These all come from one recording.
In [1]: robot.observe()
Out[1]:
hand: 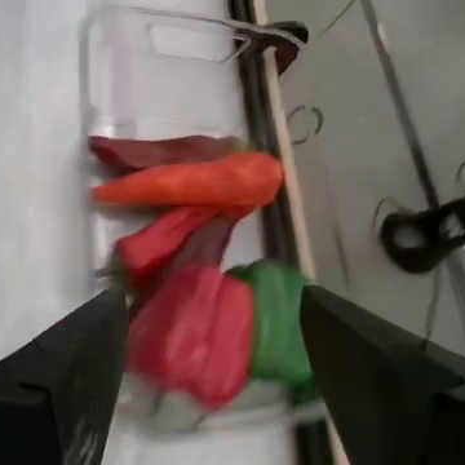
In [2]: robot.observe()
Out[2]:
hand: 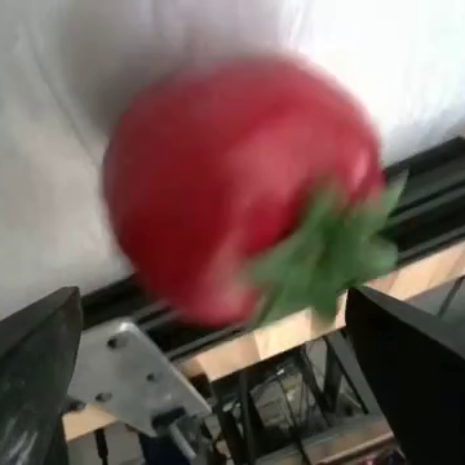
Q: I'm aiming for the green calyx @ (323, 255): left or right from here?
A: Right.
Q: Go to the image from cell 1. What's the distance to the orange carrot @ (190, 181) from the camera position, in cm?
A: 31.2 cm.
